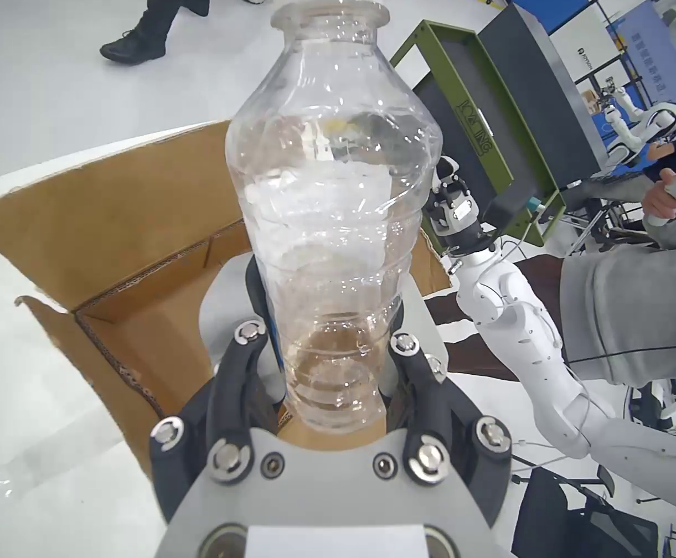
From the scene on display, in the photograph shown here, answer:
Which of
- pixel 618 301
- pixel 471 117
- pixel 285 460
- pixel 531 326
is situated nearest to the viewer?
pixel 285 460

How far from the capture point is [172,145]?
216 millimetres

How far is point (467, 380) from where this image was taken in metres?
1.68

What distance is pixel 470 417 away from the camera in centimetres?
7.5

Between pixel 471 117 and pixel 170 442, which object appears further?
pixel 471 117

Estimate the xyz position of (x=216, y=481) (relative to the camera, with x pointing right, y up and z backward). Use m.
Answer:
(-0.027, -0.044, -0.055)

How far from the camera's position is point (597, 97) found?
2.90 meters

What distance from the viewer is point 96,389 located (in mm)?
144

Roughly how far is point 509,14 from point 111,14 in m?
1.67

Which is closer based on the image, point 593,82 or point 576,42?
point 593,82

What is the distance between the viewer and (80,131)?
2.874 feet

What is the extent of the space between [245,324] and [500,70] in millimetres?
1449

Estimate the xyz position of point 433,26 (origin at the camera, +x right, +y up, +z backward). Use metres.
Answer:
(0.279, 0.737, -0.733)

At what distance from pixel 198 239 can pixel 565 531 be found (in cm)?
199.3

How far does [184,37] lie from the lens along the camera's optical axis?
3.795 ft

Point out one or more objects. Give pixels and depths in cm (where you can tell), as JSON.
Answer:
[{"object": "green cart", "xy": [485, 123], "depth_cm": 74.7}, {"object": "clear plastic bottle", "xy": [330, 179]}, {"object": "white table", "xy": [37, 406]}, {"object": "open cardboard box", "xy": [125, 222], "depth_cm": 22.4}]

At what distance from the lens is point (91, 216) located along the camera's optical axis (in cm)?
19.9

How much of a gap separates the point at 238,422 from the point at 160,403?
0.32 m
